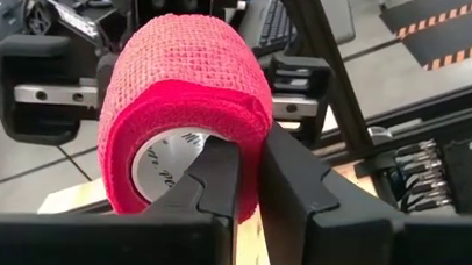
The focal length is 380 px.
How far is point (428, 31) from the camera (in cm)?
235.1
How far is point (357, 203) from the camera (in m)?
0.062
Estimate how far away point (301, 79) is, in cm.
21.9
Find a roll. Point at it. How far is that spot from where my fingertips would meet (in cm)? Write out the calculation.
Where the fingertips would meet: pixel (246, 146), depth ~ 11.0 cm
Roll: pixel (186, 113), depth ~ 9.4 cm
Ahead = object depth - fingertip depth = 9.4 - 11.0 = -1.6 cm
Right of the fingertips ~ -1.6 cm
Down from the fingertips ~ -1.1 cm
Straight-line distance = sqrt(ahead**2 + right**2 + down**2) = sqrt((-1.6)**2 + (-1.6)**2 + (-1.1)**2) = 2.5 cm
